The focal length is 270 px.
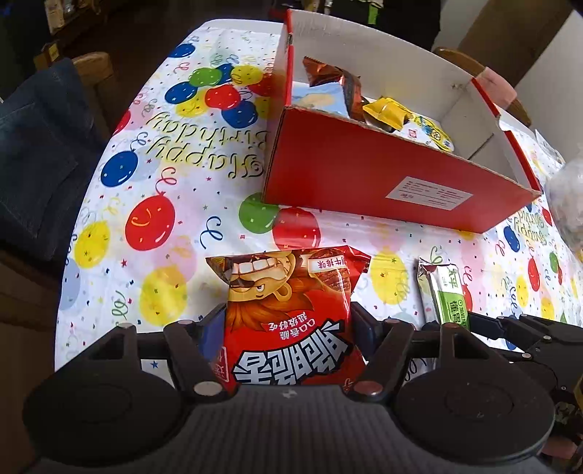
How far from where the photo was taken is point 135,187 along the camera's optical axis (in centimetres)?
22.1

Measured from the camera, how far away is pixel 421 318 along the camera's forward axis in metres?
0.228

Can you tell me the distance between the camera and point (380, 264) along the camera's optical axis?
0.239 m

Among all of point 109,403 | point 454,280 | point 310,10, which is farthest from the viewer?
point 310,10

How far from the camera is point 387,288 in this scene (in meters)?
0.232

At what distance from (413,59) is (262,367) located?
1.274 ft

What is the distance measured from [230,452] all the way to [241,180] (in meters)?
0.229

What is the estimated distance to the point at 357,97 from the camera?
26.7 cm

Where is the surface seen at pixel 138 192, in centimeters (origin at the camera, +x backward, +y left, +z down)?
(-22.0, 13.8, -4.6)

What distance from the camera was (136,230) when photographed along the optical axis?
206 millimetres

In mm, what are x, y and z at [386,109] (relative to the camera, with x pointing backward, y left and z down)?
(-307, -127, -173)

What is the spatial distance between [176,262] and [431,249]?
0.244 m

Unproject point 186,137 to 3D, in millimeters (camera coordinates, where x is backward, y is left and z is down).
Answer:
(-253, 105, -109)

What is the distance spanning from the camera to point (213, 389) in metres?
0.060

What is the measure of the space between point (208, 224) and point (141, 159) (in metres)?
0.104

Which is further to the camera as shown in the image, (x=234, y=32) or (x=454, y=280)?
(x=234, y=32)

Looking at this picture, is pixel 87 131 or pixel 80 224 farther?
pixel 87 131

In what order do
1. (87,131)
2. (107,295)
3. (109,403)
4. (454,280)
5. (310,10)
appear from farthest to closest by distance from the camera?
(310,10) > (87,131) > (454,280) > (107,295) > (109,403)

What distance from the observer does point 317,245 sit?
234mm

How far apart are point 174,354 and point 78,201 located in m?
0.423

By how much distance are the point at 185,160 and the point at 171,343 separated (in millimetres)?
203

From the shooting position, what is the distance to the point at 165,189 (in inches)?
8.89

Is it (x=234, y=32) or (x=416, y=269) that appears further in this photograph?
(x=234, y=32)
